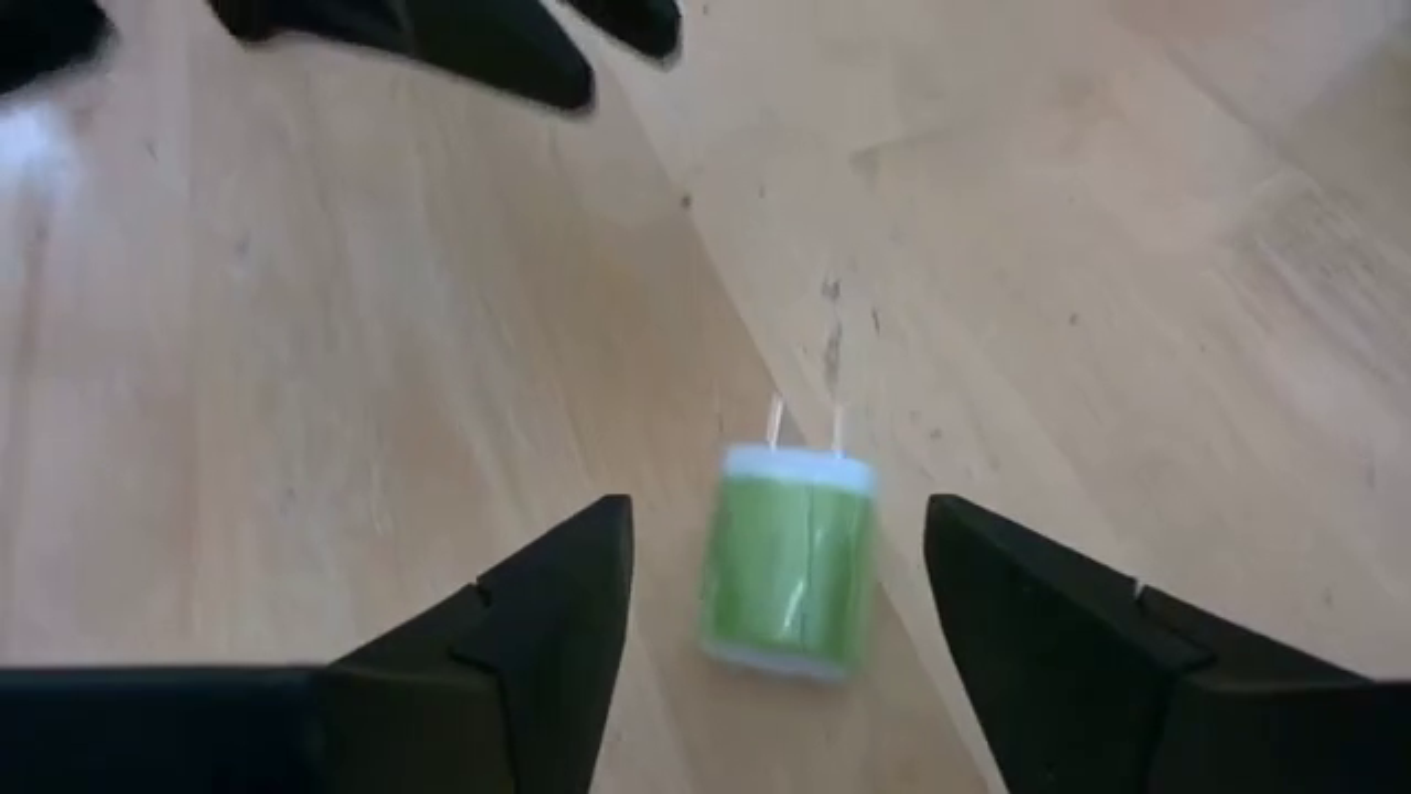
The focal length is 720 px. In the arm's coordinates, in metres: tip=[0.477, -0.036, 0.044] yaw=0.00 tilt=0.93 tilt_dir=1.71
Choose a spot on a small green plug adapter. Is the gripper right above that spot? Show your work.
Small green plug adapter: pixel (788, 559)
Spot straight below the gripper: (781, 535)
Error right in the image ≈ 0.001 m
Error up in the image ≈ -0.004 m
Image right, in the arm's axes = (cos(yaw), sin(yaw)) = (cos(0.00), sin(0.00)) = (1.000, 0.000)
Image up, in the arm's axes = (-sin(yaw), cos(yaw)) = (0.000, 1.000)
Move = error right × image right + error up × image up = 0.001 × (1.000, 0.000) + (-0.004) × (0.000, 1.000) = (0.001, -0.004) m
Target = tip + move = (0.477, -0.036) + (0.001, -0.004) = (0.478, -0.040) m
Length of the move = √(0.001² + (-0.004)²) = 0.004 m
Lined up (within 0.02 m)? 0.004 < 0.02, so yes
